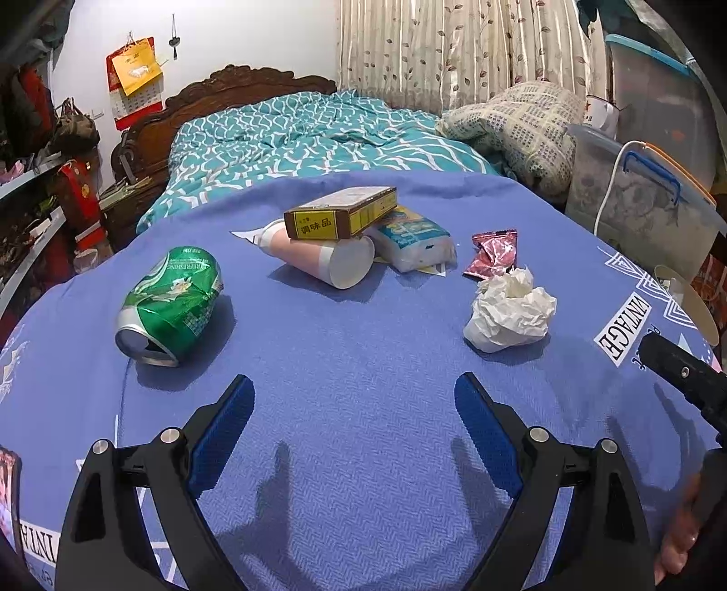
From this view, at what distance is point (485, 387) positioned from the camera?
16.1 centimetres

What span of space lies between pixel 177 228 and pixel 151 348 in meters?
0.295

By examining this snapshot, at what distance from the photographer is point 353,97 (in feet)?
5.548

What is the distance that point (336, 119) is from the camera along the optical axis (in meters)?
1.420

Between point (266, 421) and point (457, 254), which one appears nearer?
point (266, 421)

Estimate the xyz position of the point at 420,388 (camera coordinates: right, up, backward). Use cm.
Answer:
(4.0, -5.1, -16.5)

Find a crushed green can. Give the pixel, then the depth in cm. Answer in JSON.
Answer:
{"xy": [171, 305], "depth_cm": 16.0}

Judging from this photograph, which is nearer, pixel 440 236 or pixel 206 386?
pixel 206 386

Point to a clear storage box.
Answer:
(645, 205)

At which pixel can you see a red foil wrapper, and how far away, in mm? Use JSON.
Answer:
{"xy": [493, 255], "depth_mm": 256}

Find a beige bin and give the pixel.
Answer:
(686,296)

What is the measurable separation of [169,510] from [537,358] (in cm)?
22.3

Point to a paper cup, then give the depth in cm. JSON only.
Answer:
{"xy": [327, 259], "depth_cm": 21.2}

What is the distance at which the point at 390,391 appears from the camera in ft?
0.539

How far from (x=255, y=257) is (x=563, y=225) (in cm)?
47.5

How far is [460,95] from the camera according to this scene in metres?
1.154

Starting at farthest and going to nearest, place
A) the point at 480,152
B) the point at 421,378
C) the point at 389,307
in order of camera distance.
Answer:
the point at 480,152 → the point at 389,307 → the point at 421,378

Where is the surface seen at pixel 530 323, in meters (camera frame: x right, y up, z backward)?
(0.119, -0.012, -0.163)

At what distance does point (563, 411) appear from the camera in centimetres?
13.8

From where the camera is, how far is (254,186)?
0.401 meters

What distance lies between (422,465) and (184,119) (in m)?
2.179

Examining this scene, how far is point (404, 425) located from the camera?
0.146 metres

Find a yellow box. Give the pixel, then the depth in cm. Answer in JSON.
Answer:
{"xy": [341, 214], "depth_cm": 19.6}
